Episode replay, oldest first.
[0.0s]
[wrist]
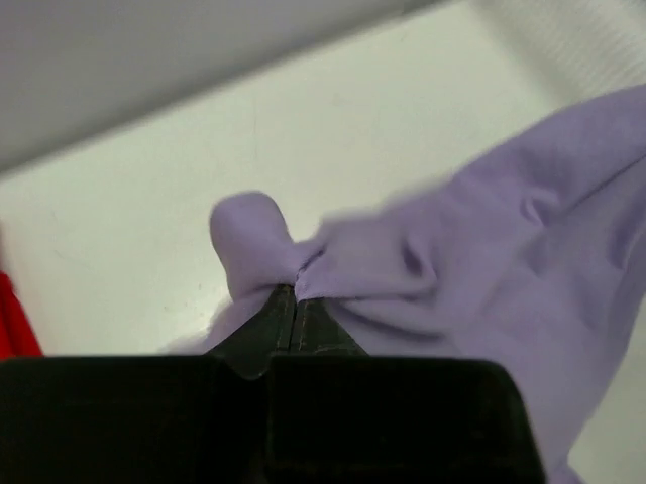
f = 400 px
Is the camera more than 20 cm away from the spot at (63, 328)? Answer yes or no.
Yes
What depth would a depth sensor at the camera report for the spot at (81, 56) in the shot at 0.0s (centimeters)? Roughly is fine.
34
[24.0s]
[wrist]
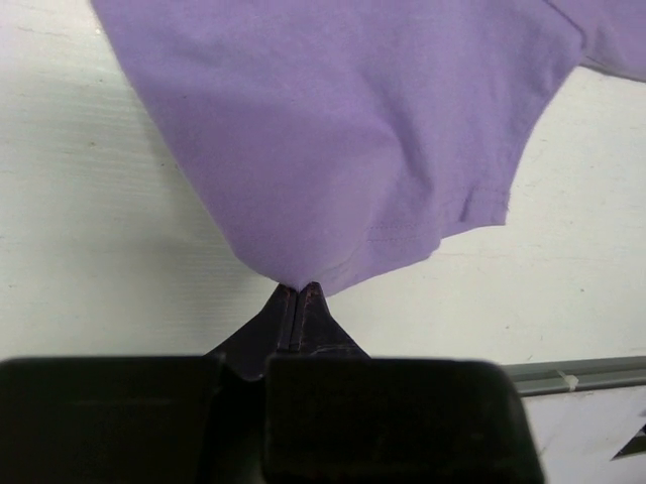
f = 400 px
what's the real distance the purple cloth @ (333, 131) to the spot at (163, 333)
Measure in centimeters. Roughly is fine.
14
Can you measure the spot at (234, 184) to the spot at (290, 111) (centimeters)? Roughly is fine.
4
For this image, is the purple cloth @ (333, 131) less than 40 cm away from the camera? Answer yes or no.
Yes
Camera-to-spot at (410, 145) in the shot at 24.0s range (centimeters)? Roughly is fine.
19
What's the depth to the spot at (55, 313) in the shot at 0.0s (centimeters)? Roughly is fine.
36
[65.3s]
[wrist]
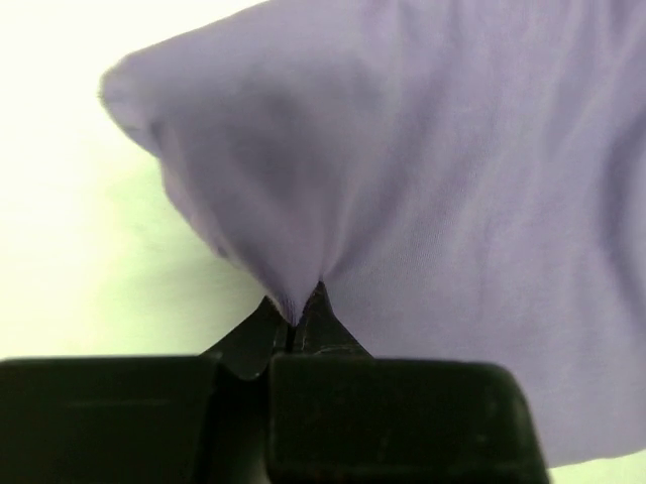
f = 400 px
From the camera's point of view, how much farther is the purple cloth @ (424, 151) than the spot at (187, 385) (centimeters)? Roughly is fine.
12
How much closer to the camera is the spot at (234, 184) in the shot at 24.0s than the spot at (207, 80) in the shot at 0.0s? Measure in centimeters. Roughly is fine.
26
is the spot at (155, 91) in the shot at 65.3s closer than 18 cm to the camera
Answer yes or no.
Yes
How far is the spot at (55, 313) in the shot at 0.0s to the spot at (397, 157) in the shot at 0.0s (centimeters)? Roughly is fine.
37
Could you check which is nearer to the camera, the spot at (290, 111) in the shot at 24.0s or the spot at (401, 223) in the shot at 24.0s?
spot at (290, 111) in the shot at 24.0s
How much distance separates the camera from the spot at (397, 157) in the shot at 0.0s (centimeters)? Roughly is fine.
44
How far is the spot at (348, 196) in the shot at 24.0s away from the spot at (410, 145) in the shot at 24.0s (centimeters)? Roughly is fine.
4
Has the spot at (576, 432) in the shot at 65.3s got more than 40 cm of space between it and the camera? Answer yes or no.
No
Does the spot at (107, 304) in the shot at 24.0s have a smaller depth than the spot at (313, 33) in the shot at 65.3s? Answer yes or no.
No
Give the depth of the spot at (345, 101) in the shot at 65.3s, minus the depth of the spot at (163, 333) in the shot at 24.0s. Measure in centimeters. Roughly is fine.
-6
